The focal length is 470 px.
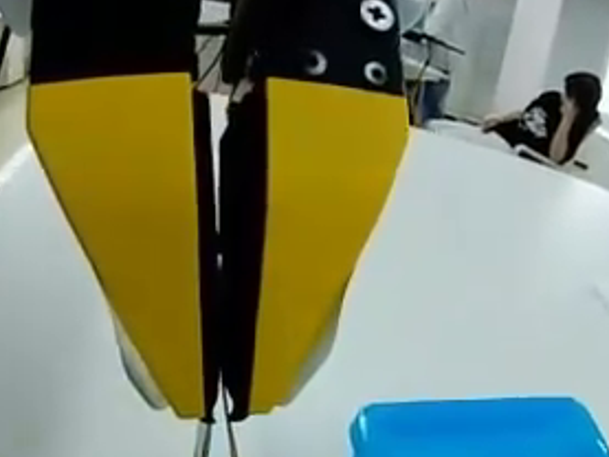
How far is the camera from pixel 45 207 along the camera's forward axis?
1.055 feet

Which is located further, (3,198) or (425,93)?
(425,93)

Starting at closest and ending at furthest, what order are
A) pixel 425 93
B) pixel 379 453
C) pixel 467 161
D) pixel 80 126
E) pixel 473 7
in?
pixel 80 126
pixel 379 453
pixel 467 161
pixel 425 93
pixel 473 7

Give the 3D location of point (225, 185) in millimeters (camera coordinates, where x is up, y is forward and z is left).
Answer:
(7, 70, 12)

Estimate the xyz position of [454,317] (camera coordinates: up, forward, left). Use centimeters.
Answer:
(-5.8, 30.9, -10.5)

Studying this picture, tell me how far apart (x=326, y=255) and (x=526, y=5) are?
189.55 inches

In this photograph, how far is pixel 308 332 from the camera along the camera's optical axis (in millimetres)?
63

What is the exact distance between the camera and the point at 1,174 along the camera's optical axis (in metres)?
1.999

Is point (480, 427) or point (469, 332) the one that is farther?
point (469, 332)

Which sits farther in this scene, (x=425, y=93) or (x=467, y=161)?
(x=425, y=93)

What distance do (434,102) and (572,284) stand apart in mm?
2237

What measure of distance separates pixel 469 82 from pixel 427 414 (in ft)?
15.598

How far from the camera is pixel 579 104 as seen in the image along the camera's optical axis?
1.912 m

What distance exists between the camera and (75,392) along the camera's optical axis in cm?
18.3

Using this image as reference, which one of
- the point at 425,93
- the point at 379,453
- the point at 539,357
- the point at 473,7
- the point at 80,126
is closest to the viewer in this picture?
the point at 80,126

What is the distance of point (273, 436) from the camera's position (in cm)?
19.0

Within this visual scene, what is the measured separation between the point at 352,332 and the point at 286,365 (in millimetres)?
212

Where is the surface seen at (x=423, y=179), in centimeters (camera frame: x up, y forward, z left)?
(6.3, 55.4, -14.5)

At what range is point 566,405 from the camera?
17.6 centimetres

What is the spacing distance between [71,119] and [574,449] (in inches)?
8.78

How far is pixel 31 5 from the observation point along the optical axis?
5.1 cm

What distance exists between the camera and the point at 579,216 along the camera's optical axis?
2.086 ft

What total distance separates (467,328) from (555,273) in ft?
0.626
